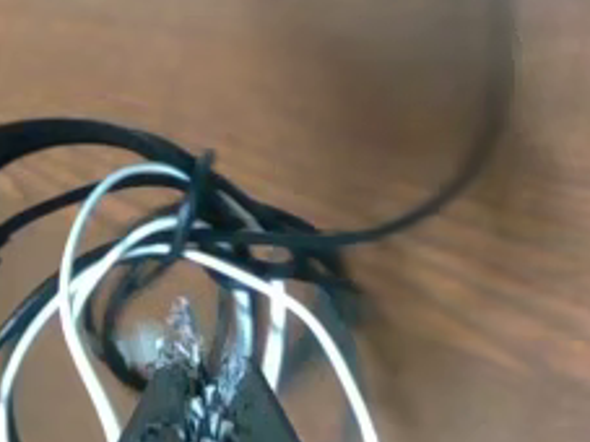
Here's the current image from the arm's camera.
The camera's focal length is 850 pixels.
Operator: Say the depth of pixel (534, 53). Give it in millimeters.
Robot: 453 mm
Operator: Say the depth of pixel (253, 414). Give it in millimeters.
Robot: 81 mm
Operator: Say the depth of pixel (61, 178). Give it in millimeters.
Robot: 560 mm
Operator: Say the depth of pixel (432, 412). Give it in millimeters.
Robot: 409 mm
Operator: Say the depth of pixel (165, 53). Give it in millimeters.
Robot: 566 mm
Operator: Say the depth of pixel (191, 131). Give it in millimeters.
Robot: 530 mm
